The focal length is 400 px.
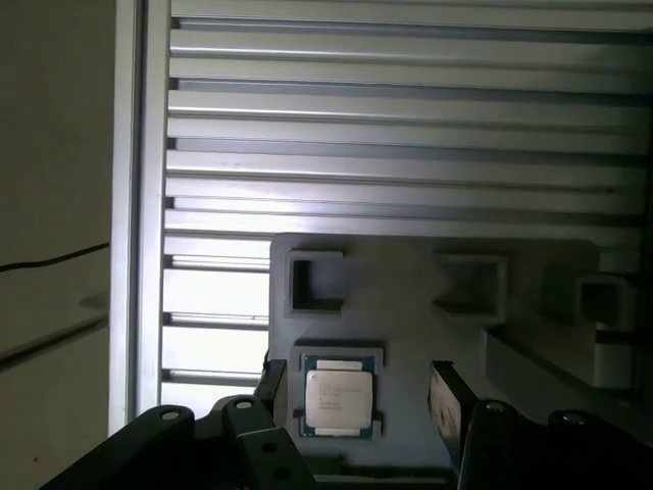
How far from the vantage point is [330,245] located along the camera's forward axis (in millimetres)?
267

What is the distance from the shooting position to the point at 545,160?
10.51 inches

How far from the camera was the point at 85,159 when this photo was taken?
3.564ft

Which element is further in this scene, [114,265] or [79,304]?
[79,304]

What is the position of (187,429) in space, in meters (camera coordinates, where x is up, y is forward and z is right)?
(-0.045, 0.099, -0.035)

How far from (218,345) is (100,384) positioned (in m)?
1.070

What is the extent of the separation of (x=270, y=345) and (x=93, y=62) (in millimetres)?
1150

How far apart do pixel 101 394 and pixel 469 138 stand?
4.040 feet

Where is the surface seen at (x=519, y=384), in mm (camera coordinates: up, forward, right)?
(-74, 221, 106)

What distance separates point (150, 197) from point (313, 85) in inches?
5.24

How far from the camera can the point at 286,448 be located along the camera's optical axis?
86mm

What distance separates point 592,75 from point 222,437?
12.01 inches

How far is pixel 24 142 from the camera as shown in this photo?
42.67 inches

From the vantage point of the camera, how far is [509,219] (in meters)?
0.268

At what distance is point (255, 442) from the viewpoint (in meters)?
0.089

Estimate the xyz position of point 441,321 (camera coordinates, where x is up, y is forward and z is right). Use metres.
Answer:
(-0.047, 0.267, 0.075)

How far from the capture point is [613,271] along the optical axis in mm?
269

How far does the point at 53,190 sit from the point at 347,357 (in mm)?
1152

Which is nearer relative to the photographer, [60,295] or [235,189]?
[235,189]

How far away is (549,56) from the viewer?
26.3 cm
